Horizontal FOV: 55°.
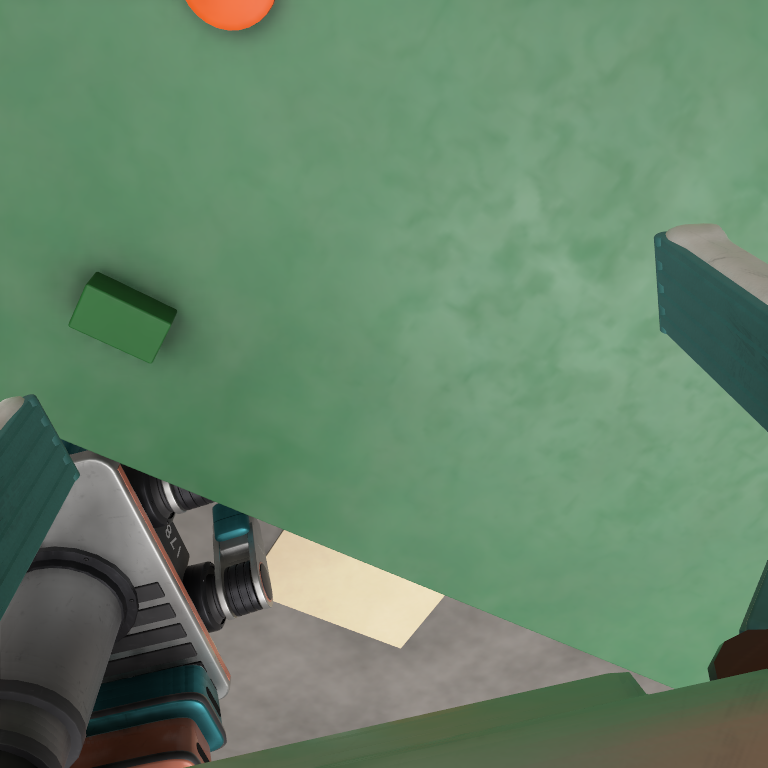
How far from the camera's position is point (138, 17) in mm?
460

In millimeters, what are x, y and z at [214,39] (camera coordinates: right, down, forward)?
(-109, -221, 469)

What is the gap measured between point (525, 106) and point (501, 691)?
186.4 centimetres

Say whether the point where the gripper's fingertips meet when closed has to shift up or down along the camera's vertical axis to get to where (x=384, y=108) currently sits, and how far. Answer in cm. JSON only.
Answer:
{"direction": "up", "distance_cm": 18.1}

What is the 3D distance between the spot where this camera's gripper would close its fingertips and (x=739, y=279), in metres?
0.083

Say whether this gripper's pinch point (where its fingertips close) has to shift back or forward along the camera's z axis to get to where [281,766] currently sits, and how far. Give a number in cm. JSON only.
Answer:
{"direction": "back", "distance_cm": 11.4}

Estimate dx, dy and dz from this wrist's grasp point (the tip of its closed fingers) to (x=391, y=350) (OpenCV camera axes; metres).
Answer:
(0.014, -0.021, 0.412)

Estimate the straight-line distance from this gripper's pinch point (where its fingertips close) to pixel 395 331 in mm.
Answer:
406

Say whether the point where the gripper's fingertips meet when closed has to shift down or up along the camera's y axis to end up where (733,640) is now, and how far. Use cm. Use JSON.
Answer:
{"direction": "down", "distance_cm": 2.6}

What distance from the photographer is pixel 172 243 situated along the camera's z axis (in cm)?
53.1

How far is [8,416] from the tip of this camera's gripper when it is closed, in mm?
77

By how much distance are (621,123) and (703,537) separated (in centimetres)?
40.6

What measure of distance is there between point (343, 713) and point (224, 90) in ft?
6.237

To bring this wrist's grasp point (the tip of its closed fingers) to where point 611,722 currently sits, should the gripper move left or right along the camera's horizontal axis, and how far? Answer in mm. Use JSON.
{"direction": "right", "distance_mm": 23}

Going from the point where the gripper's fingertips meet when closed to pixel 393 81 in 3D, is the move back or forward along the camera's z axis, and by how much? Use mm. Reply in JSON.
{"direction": "forward", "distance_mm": 316}

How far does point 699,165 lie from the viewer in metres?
0.529

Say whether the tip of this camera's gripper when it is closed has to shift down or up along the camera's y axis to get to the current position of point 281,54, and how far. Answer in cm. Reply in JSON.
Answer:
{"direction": "up", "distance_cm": 20.8}

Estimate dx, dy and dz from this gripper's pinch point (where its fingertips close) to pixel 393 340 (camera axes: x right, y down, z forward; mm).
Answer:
(15, -29, 408)

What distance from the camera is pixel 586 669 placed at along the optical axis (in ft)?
6.594

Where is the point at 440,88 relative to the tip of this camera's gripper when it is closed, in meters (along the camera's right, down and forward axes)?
(0.046, -0.193, 0.320)
